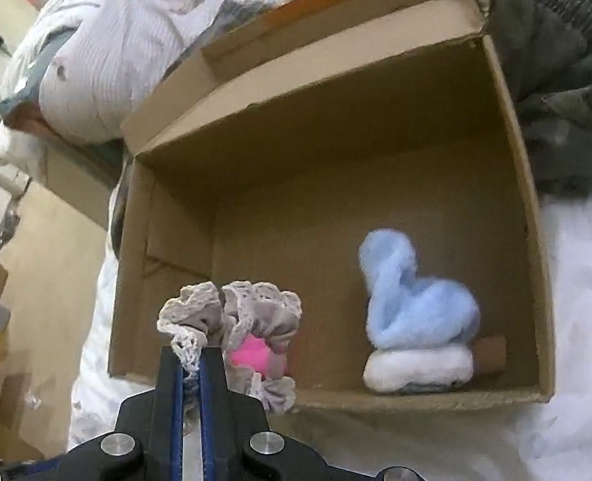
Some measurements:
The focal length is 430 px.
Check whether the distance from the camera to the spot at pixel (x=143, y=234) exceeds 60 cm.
No.
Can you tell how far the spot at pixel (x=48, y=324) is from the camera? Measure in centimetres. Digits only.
146
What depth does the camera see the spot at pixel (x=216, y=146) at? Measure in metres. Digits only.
0.32
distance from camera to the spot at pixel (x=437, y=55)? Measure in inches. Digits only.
9
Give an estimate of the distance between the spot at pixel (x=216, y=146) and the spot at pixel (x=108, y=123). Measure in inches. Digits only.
13
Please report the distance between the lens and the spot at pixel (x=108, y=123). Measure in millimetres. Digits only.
566
